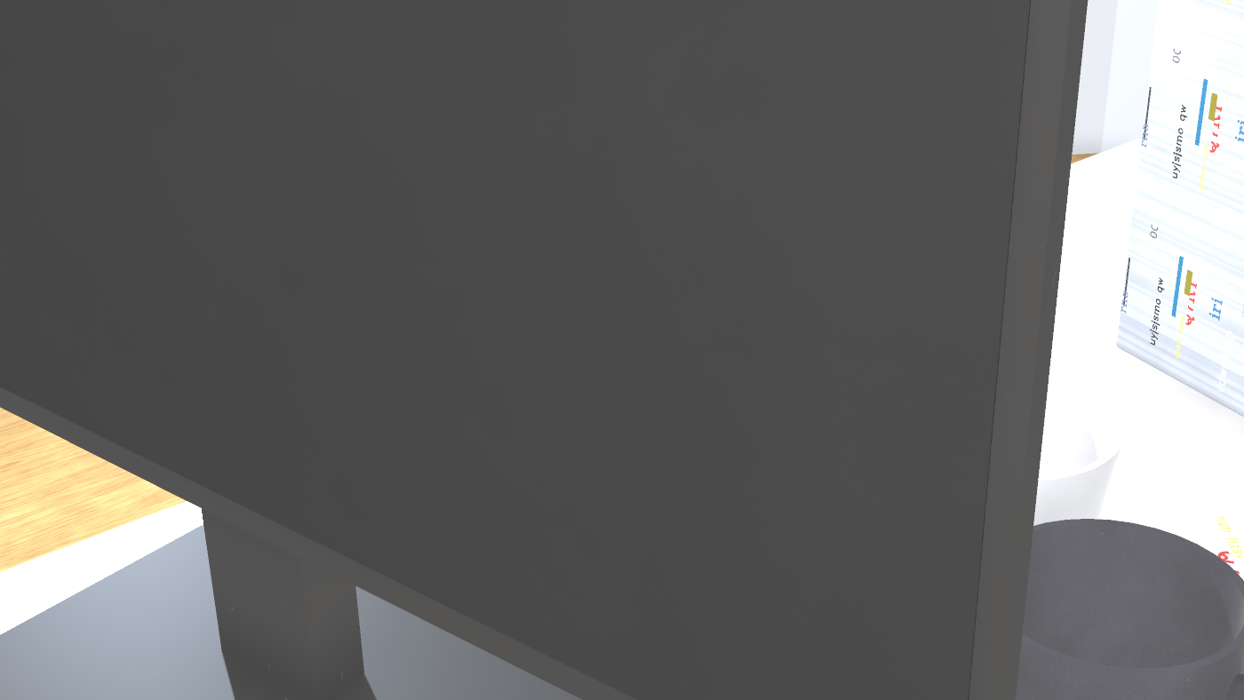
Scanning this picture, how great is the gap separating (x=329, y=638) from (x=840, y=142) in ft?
1.12

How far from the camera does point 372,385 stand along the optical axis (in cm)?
57.0

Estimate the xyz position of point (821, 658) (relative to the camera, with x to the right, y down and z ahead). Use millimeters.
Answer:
(54, 83, 487)

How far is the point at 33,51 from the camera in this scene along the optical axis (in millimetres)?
623

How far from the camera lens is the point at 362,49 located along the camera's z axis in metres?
0.51

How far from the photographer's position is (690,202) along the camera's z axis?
0.46 meters

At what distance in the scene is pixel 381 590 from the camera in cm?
61.0

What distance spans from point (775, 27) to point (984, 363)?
92 millimetres

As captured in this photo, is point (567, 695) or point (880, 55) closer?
point (880, 55)

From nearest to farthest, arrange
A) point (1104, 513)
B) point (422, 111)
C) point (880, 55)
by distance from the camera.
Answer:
point (880, 55) → point (422, 111) → point (1104, 513)

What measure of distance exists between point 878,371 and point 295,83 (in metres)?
0.21

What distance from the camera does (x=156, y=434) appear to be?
2.182 feet

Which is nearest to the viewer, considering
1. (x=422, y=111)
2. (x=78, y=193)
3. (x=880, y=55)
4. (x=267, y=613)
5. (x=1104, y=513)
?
(x=880, y=55)

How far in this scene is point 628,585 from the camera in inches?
20.73

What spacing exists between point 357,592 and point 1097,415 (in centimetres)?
30.9

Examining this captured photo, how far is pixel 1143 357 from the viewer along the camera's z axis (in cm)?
94.3

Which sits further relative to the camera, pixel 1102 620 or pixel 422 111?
pixel 1102 620

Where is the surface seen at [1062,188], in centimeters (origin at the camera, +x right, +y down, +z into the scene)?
(9.6, -3.5, 39.3)

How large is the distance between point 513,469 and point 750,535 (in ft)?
0.29

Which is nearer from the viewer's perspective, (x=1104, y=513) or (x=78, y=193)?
(x=78, y=193)

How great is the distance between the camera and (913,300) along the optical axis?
423mm

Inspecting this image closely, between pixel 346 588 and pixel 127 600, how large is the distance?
0.406ft

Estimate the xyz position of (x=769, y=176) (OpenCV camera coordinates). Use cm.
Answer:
(3.6, -4.2, 43.7)
